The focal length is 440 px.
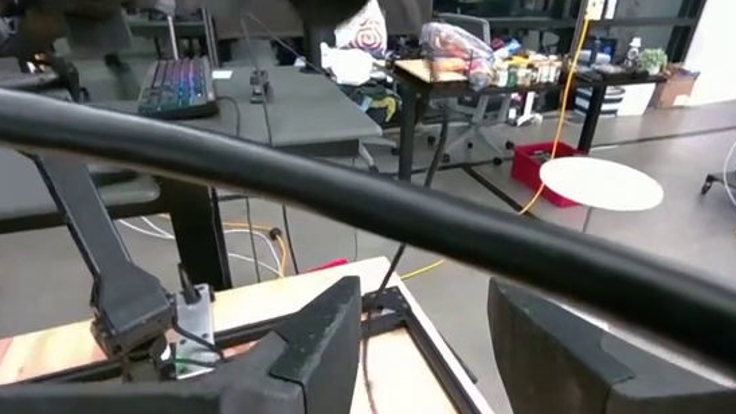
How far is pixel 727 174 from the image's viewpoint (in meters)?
2.793

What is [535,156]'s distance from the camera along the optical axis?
2.873m

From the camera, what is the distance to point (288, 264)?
2.072 meters

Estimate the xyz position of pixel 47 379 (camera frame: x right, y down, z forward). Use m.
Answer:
(-0.418, 0.226, 0.574)

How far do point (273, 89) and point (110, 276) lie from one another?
693mm

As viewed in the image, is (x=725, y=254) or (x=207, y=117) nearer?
(x=207, y=117)

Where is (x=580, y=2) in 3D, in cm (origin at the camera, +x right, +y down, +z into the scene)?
(187.9, -180.7, 376.8)

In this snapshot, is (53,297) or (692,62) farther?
(692,62)

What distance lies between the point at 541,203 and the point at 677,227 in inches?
30.46

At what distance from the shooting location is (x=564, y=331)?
0.233 ft

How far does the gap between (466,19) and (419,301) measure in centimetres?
169.9

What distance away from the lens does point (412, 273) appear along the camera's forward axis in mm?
2055

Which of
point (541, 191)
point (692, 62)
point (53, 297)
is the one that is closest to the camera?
point (53, 297)

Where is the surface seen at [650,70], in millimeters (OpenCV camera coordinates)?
(1621, -782, 2420)

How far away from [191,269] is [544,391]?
3.046 ft

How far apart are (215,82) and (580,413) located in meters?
1.147

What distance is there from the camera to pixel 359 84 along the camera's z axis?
2.755 meters

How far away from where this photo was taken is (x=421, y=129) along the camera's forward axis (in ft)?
11.728

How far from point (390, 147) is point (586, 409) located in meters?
3.242

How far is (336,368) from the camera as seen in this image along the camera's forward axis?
0.253 ft

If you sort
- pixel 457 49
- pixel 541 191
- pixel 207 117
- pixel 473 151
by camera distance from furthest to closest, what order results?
pixel 473 151 → pixel 541 191 → pixel 457 49 → pixel 207 117

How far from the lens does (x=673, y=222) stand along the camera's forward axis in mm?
2485

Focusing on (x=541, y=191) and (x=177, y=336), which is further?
(x=541, y=191)
